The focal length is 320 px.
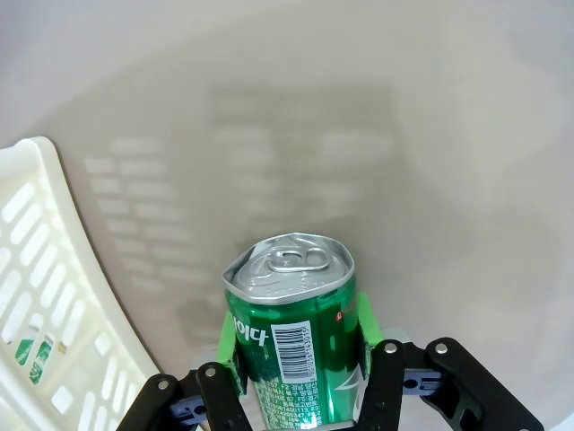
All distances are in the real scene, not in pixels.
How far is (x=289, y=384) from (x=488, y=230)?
0.368ft

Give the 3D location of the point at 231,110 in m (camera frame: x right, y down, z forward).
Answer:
(-0.025, -0.049, 0.124)

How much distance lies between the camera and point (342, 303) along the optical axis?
11.2cm

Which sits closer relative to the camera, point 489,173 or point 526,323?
point 489,173

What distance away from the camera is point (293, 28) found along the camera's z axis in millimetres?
110

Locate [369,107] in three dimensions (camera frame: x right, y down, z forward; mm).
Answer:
(30, -50, 120)

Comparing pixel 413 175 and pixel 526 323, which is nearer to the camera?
pixel 413 175

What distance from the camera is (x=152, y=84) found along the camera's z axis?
4.75 inches

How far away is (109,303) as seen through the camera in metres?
0.144

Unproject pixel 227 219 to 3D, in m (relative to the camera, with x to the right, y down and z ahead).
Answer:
(-0.029, -0.006, 0.141)

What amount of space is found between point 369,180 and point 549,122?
9.6cm

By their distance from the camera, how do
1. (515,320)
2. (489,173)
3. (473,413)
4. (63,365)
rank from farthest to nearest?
(515,320) > (489,173) > (63,365) > (473,413)

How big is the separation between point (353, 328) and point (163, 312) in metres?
0.103

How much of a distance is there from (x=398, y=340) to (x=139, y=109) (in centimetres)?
14.0

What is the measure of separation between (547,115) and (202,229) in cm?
17.2

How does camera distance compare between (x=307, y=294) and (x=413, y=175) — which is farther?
(x=413, y=175)

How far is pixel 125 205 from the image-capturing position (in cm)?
14.2

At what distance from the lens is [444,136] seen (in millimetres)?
121

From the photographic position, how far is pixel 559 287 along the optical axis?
0.142 metres

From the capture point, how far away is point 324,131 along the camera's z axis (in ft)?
0.409

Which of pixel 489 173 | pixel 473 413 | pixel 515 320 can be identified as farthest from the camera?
pixel 515 320

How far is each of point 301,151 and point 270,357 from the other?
0.081 meters

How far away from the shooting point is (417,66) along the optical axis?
0.112 meters
